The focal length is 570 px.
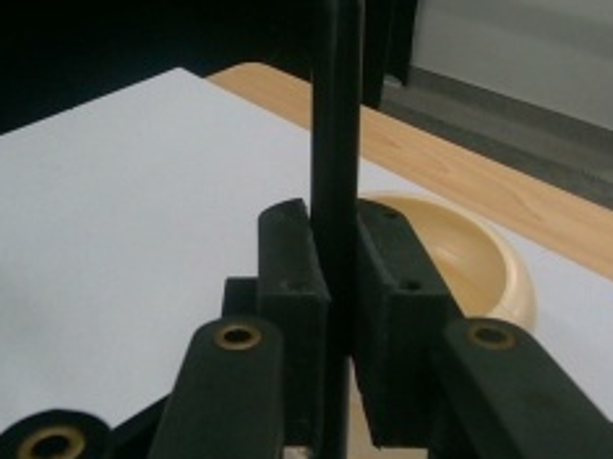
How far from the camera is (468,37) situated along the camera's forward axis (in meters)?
1.716

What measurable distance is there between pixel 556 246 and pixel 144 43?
2.419ft

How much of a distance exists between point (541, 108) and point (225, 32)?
1.038 metres

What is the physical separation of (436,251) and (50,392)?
0.204 meters

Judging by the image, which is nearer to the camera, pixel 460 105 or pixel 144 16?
pixel 144 16

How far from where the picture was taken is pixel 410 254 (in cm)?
8.7

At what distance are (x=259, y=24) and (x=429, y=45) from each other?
87.0 centimetres

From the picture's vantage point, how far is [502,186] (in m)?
0.455

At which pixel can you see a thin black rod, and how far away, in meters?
[337, 173], 0.090 meters

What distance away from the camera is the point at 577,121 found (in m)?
1.619

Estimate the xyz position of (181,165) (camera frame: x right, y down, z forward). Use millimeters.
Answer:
(-99, -50, 443)

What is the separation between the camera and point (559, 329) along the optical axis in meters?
0.316

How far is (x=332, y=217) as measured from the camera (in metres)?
0.092

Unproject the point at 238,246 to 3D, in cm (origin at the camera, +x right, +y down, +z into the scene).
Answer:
(-4.5, 1.1, 37.0)

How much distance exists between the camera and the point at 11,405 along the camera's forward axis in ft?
0.907

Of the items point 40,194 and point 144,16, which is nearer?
point 40,194

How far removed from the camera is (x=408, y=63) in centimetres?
189.3
